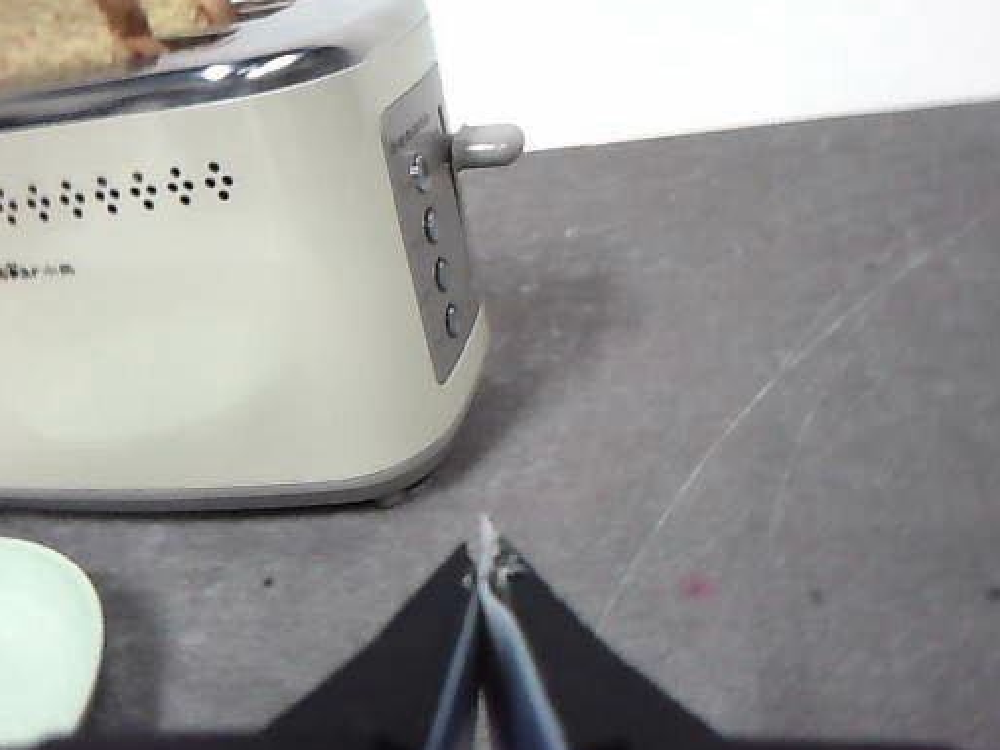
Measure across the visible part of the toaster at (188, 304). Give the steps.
Real span ≈ 17.8 cm
Edges: (171, 51), (203, 508)
Apparent span = √((203 − 171)² + (508 − 51)²) = 458 px
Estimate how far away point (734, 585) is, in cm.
30.1
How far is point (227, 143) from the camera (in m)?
0.282
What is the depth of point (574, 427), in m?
0.397
